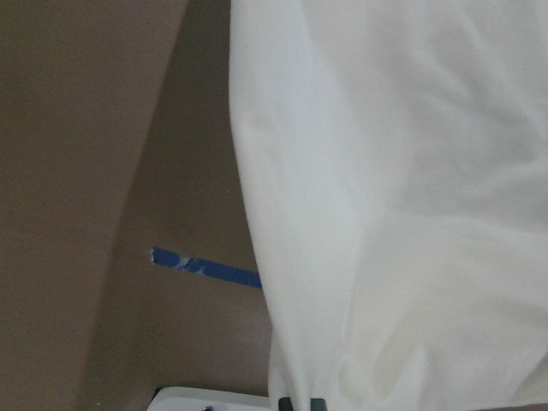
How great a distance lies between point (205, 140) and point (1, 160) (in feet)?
0.384

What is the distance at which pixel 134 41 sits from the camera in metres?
0.241

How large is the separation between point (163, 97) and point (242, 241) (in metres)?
0.107

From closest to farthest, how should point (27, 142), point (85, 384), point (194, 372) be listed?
point (27, 142) → point (85, 384) → point (194, 372)

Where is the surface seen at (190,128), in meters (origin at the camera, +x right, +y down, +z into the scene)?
(-0.054, -0.051, 0.256)

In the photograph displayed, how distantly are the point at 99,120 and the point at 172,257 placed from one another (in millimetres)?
96

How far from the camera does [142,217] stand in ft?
0.830

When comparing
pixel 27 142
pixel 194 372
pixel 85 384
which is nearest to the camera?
pixel 27 142

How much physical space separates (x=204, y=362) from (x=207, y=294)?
0.049 meters

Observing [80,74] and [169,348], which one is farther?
[169,348]

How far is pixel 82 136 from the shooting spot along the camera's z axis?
23.8 cm

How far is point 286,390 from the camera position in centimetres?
16.5

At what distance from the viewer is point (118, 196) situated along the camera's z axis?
24.8 cm

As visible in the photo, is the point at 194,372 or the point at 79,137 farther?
the point at 194,372

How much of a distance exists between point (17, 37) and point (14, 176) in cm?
7.9

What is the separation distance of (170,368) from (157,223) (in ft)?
0.328

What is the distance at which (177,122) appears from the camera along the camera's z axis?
253mm

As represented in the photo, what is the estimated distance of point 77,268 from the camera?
0.245 meters

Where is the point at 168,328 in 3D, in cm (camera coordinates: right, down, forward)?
(-7.1, 8.0, 26.6)

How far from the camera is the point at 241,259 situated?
10.82 inches

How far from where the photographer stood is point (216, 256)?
0.270m

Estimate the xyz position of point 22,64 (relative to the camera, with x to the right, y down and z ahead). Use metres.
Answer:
(-0.143, -0.082, 0.225)
